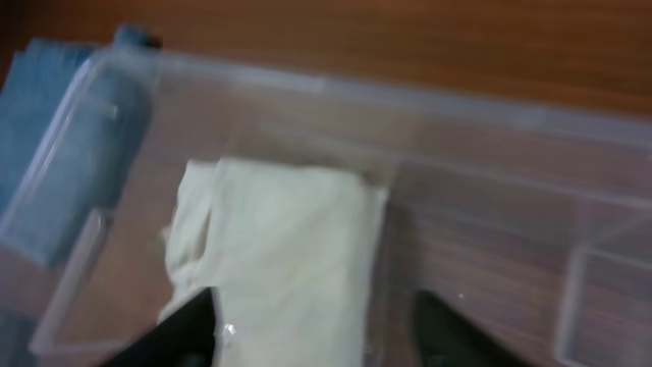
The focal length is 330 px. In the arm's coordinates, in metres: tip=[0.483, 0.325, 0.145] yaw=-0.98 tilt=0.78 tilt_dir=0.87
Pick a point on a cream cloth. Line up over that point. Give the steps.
Cream cloth: pixel (272, 241)
Going straight down, the gripper lands at: (381, 295)
Offset right in the image ≈ -0.051 m
Offset up in the image ≈ 0.030 m
Image right, in the arm's axes = (cos(yaw), sin(yaw)) = (cos(-0.98), sin(-0.98)) = (0.557, -0.830)
Image up, in the arm's axes = (-sin(yaw), cos(yaw)) = (0.830, 0.557)
Move = offset right * image right + offset up * image up = -0.051 * (0.557, -0.830) + 0.030 * (0.830, 0.557) = (-0.004, 0.059) m
Target = tip + move = (0.483, 0.325) + (-0.004, 0.059) = (0.479, 0.384) m
Length of the move = sqrt((-0.004)^2 + 0.059^2) = 0.059 m
Already lined up (within 0.02 m)? 0.059 >= 0.02, so no
